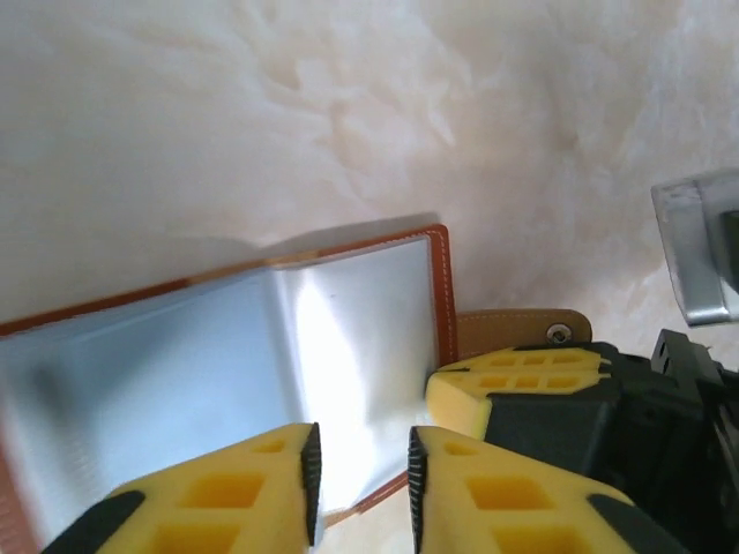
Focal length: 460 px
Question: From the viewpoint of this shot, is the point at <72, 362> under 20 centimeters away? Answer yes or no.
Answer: Yes

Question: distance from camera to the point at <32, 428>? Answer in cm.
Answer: 11.1 centimeters

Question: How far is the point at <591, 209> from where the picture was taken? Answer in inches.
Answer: 9.6 inches

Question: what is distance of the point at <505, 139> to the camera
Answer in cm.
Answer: 20.2 centimeters

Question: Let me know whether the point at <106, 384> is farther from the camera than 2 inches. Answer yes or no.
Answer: Yes

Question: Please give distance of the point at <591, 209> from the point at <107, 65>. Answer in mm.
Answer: 228 millimeters

